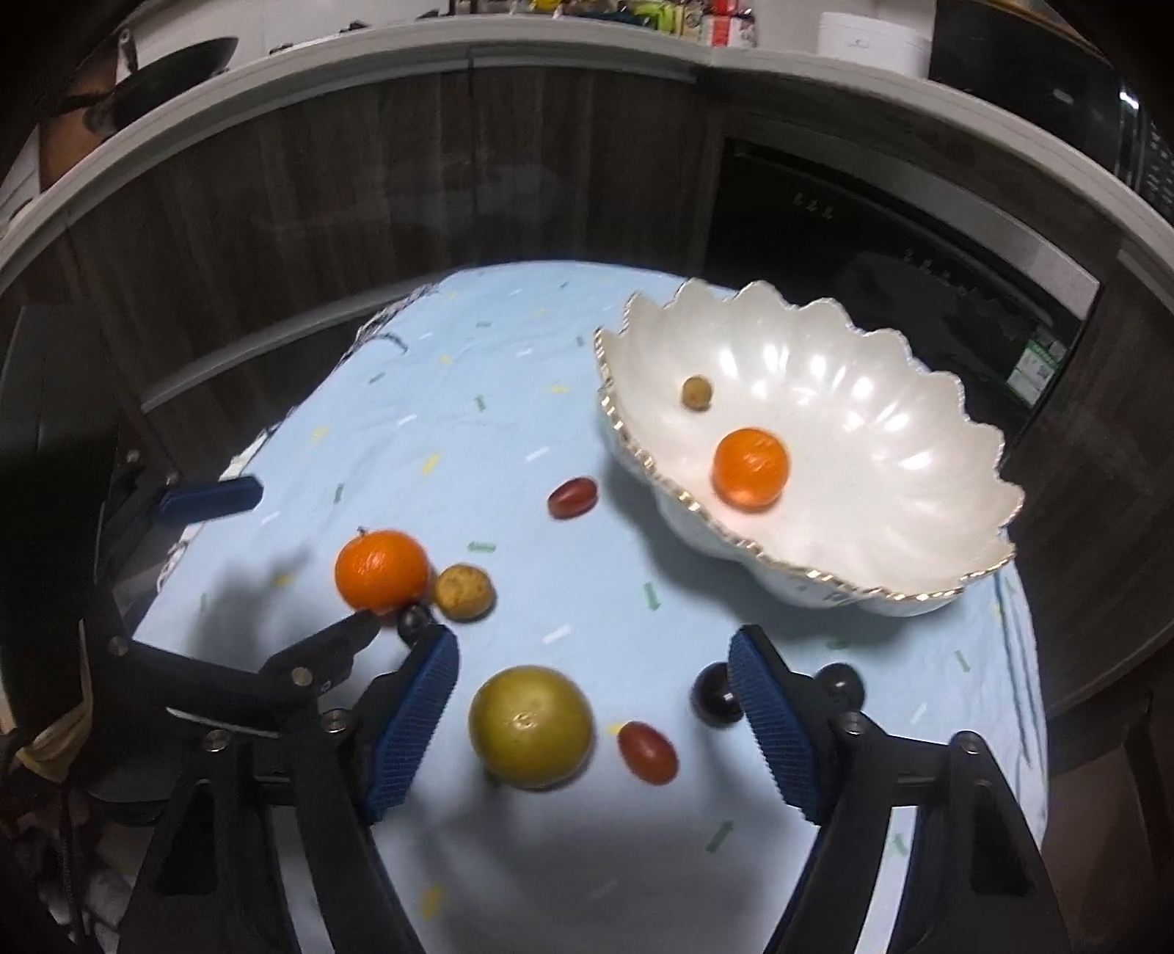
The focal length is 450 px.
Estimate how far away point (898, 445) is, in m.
0.276
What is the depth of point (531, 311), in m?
0.388
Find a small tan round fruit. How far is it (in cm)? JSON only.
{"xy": [462, 591], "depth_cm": 19.0}
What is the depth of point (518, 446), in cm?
27.6
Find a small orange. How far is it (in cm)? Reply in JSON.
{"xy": [752, 465], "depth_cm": 22.6}
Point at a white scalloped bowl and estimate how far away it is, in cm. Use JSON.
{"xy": [894, 508], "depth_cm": 24.9}
